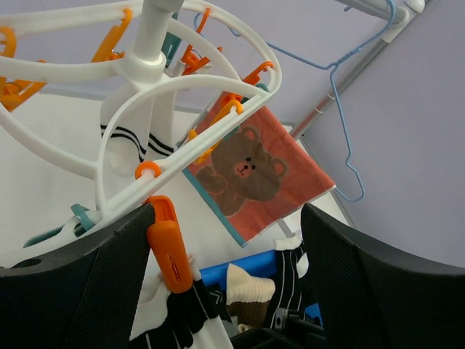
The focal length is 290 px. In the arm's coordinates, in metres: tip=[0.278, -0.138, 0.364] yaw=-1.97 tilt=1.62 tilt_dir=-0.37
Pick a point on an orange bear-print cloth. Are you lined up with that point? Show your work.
Orange bear-print cloth: pixel (257, 177)
Where the gripper would land if lowered vertically: (104, 348)
Offset right in the picture ≈ 0.175 m
Offset up in the picture ≈ 0.272 m
Picture right, in the arm's axes = (cos(yaw), sin(yaw)) = (cos(-1.97), sin(-1.97)) = (-0.389, -0.921)
Picture up, in the arm's axes = (-sin(yaw), cos(yaw)) = (0.921, -0.389)
Move = offset right · picture right + offset up · picture up = 0.175 · (-0.389, -0.921) + 0.272 · (0.921, -0.389) = (0.182, -0.267) m
Goal = tip + move = (0.278, -0.138) + (0.182, -0.267) = (0.460, -0.405) m
Distance to move = √(0.182² + (-0.267)²) = 0.323 m
Lined up (within 0.02 m)? 0.323 ≥ 0.02, so no
